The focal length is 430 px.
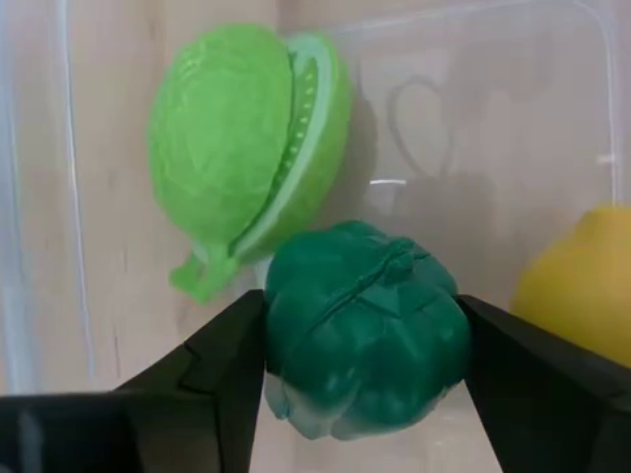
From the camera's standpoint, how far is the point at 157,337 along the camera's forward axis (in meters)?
0.168

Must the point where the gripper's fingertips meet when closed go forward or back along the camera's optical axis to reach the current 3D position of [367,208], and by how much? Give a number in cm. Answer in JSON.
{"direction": "forward", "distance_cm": 3.2}

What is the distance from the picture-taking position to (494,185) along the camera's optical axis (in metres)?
0.129

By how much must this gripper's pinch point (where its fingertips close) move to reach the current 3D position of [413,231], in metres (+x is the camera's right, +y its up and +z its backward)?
(0.020, 0.021, -0.028)

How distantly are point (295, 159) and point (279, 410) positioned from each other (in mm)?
59

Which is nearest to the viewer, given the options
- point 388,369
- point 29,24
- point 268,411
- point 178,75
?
point 388,369

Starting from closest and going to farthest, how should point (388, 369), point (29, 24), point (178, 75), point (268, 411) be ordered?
1. point (388, 369)
2. point (178, 75)
3. point (268, 411)
4. point (29, 24)

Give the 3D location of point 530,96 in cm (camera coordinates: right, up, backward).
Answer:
(6.3, 4.1, -12.5)

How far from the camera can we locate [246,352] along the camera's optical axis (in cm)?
7.8

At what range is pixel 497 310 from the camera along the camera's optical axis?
0.319ft

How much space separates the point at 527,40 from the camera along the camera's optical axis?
0.407 feet

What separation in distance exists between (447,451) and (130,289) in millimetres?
131

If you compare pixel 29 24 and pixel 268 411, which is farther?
pixel 29 24

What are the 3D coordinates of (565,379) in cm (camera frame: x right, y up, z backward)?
(4.0, -2.3, -6.8)

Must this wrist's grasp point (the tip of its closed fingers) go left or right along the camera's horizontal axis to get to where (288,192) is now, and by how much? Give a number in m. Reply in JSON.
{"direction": "left", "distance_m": 0.018}

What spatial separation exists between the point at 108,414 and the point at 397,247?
6.6 centimetres

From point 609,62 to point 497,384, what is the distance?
96 millimetres

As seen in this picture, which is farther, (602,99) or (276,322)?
(602,99)

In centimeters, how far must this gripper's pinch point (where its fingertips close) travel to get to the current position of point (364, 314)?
2.8

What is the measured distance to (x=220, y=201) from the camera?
112 mm

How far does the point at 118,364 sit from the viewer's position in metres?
0.174

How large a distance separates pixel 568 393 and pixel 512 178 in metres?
0.076

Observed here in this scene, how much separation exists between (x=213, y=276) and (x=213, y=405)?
6.0 centimetres

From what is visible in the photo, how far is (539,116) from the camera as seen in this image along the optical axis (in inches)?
4.89

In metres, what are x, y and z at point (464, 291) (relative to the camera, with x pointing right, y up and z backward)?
(0.046, -0.017, -0.133)

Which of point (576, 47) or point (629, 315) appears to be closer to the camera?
point (629, 315)

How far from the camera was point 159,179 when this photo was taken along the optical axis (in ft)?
0.390
